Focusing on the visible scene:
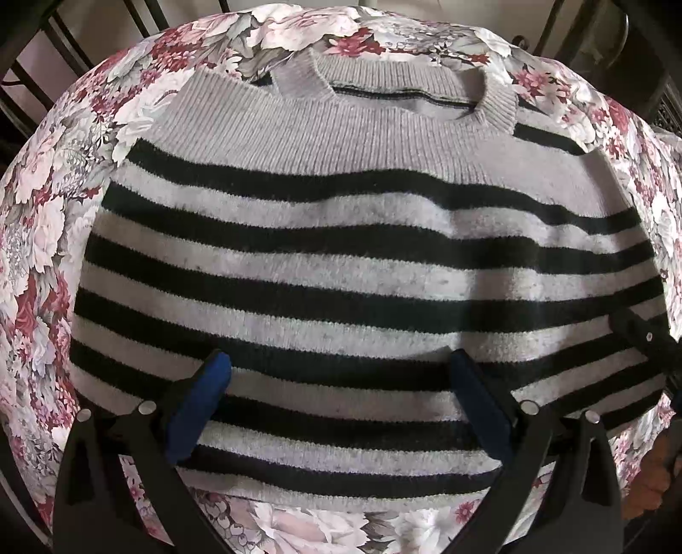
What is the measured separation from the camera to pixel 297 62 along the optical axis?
0.126 meters

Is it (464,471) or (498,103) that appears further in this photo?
(498,103)

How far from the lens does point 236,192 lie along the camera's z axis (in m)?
0.125

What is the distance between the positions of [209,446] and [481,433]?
0.121 meters

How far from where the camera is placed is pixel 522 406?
0.063 metres

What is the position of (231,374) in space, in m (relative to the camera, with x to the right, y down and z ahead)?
(-0.049, 0.044, 0.107)

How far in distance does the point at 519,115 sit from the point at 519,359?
0.533ft

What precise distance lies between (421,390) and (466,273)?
5.7 cm

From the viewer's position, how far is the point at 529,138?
12.7cm

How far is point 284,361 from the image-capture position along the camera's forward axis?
108mm

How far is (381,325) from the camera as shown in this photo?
10.8 cm

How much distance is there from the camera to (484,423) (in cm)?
7.3

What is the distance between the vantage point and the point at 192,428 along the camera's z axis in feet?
0.227

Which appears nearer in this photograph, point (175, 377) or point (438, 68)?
point (175, 377)

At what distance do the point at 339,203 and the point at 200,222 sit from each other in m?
0.072

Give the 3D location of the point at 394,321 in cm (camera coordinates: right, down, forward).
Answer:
(2.4, 1.8, 10.8)

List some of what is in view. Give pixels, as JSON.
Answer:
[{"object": "floral cloth", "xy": [39, 239]}]

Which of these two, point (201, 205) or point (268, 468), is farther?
point (201, 205)
